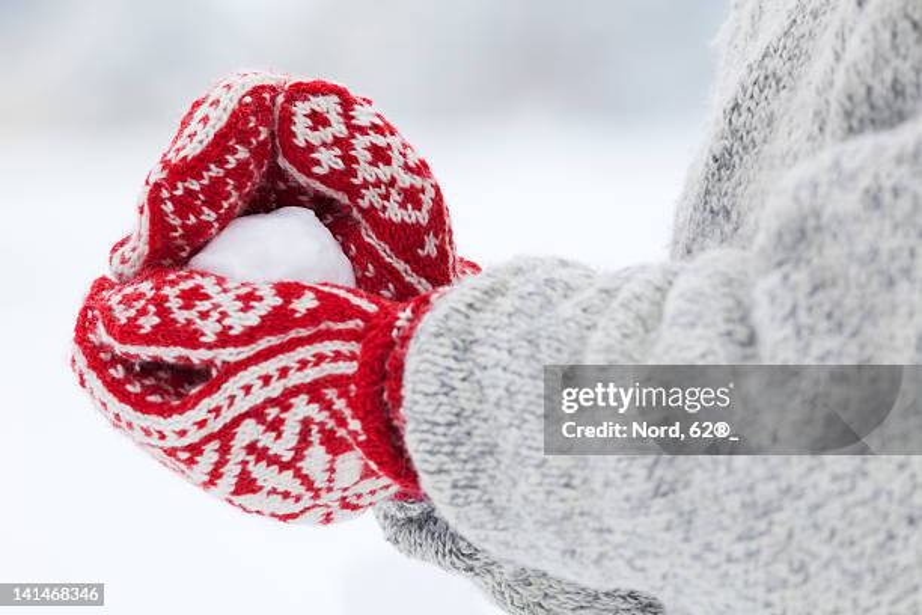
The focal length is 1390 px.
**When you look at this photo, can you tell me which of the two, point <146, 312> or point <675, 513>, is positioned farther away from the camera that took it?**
point <146, 312>

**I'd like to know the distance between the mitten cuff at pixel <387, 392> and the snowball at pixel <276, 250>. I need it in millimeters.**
116

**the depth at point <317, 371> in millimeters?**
645

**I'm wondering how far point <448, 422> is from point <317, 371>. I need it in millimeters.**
90

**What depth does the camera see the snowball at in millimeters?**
678

